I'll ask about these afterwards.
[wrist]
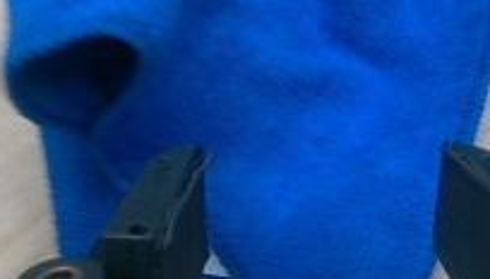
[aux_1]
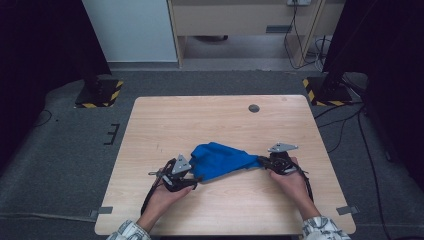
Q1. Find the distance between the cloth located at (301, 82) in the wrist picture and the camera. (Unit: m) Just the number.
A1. 0.166

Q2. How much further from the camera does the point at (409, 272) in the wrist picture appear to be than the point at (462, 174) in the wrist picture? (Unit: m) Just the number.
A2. 0.031

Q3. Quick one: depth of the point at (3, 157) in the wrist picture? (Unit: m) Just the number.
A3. 0.172

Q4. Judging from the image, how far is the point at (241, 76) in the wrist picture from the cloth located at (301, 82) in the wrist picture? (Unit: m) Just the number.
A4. 0.020

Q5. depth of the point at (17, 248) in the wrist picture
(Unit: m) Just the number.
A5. 0.151

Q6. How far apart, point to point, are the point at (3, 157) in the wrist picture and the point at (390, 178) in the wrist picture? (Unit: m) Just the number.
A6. 0.122

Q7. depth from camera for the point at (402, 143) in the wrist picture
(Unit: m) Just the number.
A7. 0.155

